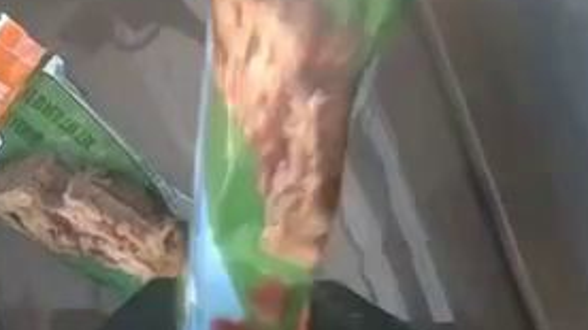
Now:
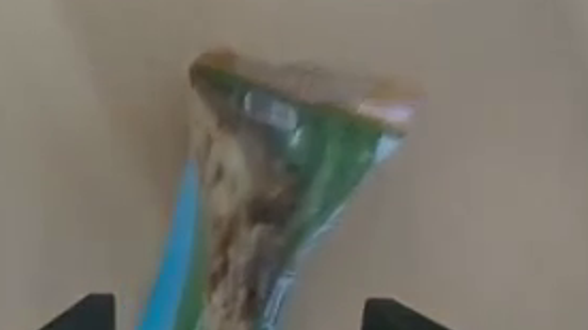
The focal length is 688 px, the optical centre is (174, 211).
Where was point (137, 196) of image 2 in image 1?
out of view
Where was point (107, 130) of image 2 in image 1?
out of view
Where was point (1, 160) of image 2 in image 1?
out of view
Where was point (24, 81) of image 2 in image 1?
out of view
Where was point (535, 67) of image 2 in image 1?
out of view
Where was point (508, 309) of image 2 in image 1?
out of view
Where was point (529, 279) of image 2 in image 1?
out of view
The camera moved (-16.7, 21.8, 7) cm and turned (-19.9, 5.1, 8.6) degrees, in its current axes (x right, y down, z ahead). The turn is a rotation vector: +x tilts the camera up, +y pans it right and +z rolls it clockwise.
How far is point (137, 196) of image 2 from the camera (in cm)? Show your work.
In image 1: out of view, so can't triangulate
Estimated depth: about 14.9 cm
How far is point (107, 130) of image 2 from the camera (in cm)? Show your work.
In image 1: out of view, so can't triangulate
Estimated depth: about 14.6 cm
